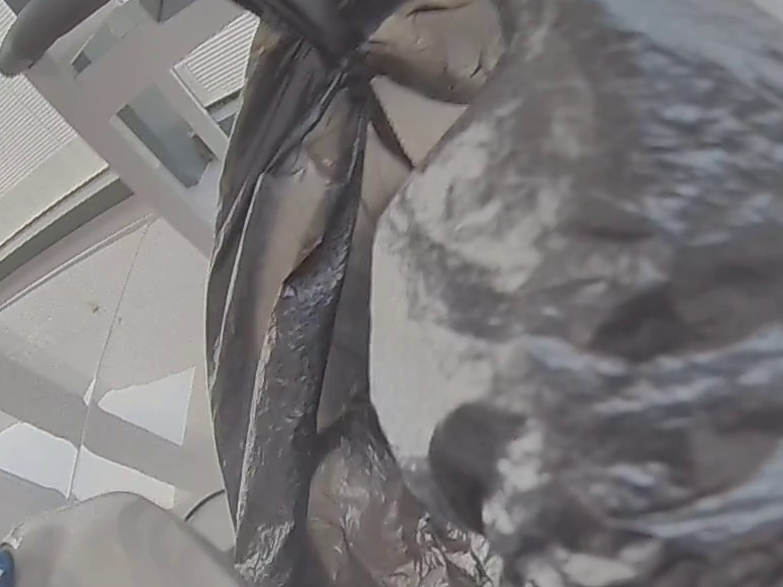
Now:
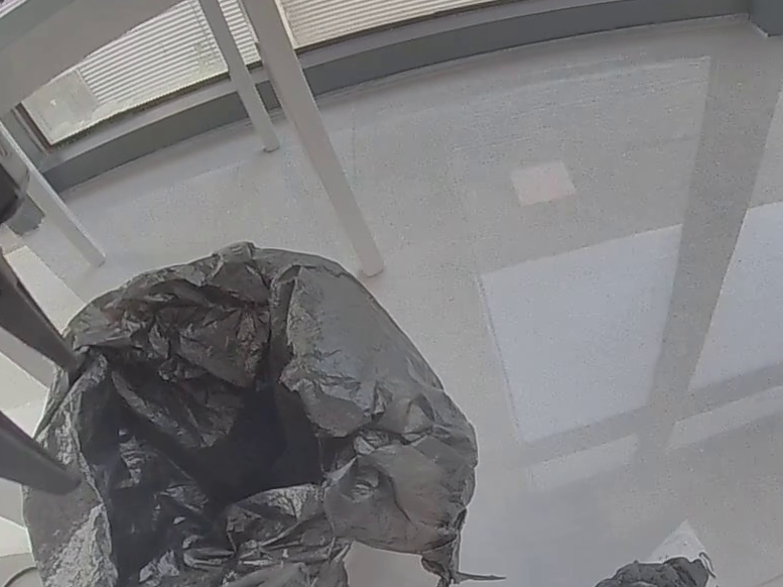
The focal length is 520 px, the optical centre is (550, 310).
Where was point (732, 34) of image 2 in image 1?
out of view
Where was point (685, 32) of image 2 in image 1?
out of view
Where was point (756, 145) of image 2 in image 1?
out of view
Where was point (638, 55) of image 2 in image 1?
out of view
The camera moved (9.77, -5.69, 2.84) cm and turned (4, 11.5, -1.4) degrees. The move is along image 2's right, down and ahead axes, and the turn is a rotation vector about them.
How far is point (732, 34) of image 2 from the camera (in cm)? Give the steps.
Same point in image 1: out of view, so can't triangulate
Depth by eye ≈ 89.4 cm
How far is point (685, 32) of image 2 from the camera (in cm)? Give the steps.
Same point in image 1: out of view, so can't triangulate
Depth by eye ≈ 90.1 cm
